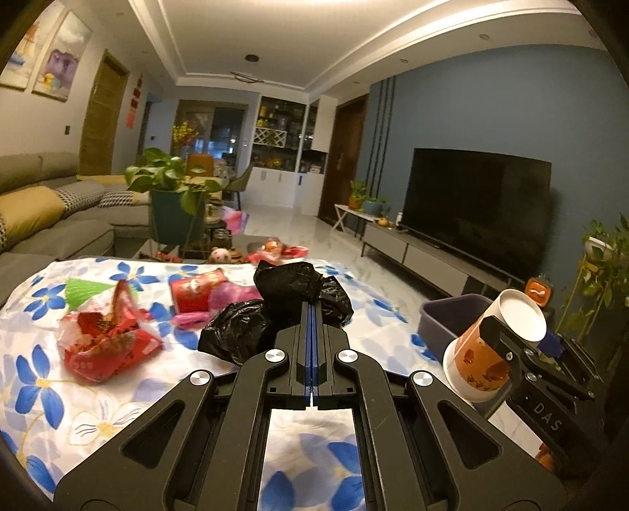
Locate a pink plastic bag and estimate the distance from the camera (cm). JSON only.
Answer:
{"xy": [228, 295], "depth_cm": 25.3}

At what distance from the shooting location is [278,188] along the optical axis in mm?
4974

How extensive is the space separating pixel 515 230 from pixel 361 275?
137.6 cm

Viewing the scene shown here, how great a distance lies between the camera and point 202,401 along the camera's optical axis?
0.182 feet

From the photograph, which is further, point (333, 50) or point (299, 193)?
point (299, 193)

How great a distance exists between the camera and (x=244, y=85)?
394.3 centimetres

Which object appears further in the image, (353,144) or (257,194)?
(257,194)

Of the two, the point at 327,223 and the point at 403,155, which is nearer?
the point at 403,155

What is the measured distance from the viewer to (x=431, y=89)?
1.969 meters

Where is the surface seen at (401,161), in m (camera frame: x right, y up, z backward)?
(1.062, 1.064, -2.577)

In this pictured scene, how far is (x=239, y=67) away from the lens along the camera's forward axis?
322.7 cm

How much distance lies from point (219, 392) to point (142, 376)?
21.5cm

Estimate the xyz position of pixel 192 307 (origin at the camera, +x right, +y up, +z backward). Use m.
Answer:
(-0.167, -0.079, -0.298)

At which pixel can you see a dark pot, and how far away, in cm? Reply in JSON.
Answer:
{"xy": [173, 196], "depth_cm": 53.9}

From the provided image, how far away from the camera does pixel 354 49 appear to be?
2335 mm

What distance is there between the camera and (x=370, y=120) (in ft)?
10.318

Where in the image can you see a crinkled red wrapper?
(106, 338)

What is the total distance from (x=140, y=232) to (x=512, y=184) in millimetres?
2570

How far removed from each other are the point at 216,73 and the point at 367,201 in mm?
3874

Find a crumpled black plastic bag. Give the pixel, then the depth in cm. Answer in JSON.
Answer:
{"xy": [275, 311], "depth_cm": 13.1}

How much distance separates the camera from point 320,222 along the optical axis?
412.1 cm

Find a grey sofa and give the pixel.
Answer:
(55, 232)
